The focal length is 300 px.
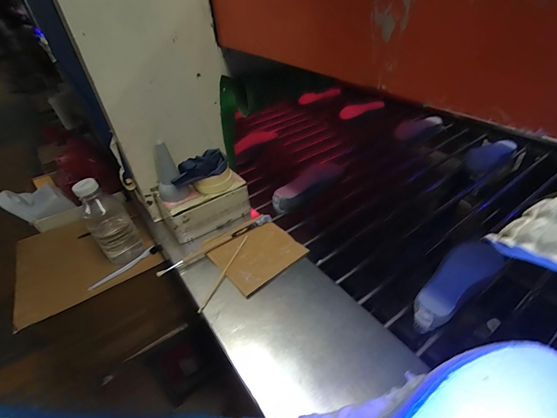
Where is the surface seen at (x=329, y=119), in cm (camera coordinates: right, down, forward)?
(23.1, -40.5, 137.0)

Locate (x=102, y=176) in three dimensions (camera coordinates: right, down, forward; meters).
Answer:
(-0.543, -0.099, 0.929)

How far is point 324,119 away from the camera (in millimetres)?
1377

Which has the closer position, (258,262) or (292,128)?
(258,262)

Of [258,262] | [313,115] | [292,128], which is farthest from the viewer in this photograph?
[313,115]

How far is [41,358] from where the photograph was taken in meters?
0.726

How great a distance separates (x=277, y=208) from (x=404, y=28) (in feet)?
1.899

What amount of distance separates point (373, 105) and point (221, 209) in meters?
0.956

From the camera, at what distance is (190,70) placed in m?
0.688

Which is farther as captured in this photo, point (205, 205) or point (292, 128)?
point (292, 128)

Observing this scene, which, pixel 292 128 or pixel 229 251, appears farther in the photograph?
pixel 292 128

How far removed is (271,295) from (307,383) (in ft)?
0.557

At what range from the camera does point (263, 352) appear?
1.619 ft

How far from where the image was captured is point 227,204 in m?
0.727

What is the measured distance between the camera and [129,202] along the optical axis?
101.6cm

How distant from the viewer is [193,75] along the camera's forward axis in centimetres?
67.5

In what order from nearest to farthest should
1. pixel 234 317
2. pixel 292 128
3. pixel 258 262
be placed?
1. pixel 234 317
2. pixel 258 262
3. pixel 292 128

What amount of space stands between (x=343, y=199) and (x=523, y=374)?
678 millimetres

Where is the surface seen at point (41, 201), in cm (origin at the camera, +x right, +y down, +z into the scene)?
(-70.7, -2.3, 89.8)

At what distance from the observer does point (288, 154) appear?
1.128m

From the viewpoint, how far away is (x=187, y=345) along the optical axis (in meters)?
1.097

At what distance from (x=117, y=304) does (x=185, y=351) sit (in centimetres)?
44.7

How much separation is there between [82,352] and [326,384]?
2.245ft
